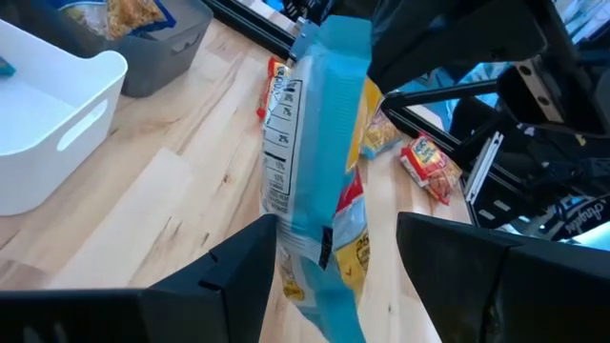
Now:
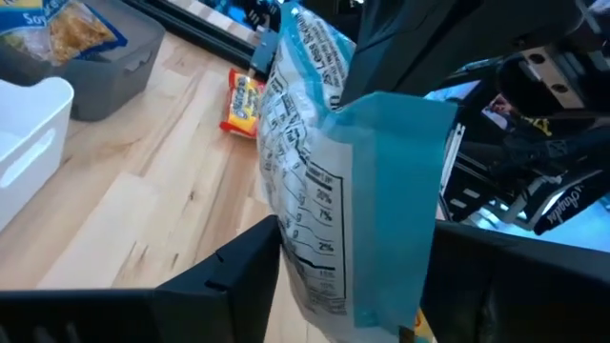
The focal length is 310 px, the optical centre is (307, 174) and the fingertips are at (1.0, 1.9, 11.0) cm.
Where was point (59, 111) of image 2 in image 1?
[112, 84]
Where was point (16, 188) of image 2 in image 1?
[69, 152]
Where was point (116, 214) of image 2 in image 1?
[155, 188]
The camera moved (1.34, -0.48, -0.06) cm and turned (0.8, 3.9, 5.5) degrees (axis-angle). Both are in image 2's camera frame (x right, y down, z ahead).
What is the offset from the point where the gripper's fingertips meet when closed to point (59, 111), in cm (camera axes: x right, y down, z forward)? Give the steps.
Match in image 1: (112, 84)
Lens distortion: small, but the parallax is too slight for a reliable depth
Depth ≈ 23.0 cm
Right of the camera ≈ -18.7 cm
Down from the camera ≈ -4.7 cm
Offset = (right, down, depth) − fingertips = (-18.7, -4.7, 23.0) − (1.0, 1.9, 11.0) = (-19.7, -6.6, 12.0) cm
Would closing now pinch that exact spot? no
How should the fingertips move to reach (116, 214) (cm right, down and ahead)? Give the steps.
Match in image 1: (155, 188)
Lens distortion: small, but the parallax is too slight for a reliable depth
Depth ≈ 28.3 cm
Right of the camera ≈ -17.7 cm
Down from the camera ≈ 3.7 cm
Offset = (right, down, depth) − fingertips = (-17.7, 3.7, 28.3) − (1.0, 1.9, 11.0) = (-18.7, 1.8, 17.3) cm
Would closing now pinch that exact spot? no
